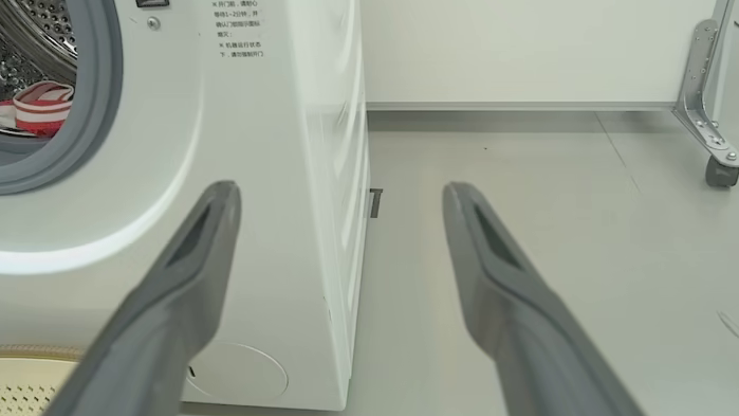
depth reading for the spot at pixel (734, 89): 120.0 centimeters.
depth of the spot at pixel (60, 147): 38.3 centimeters.
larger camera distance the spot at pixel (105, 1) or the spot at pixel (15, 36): The spot at pixel (15, 36).
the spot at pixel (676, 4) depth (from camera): 87.7 centimeters.
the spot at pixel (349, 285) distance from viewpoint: 60.0 centimeters.
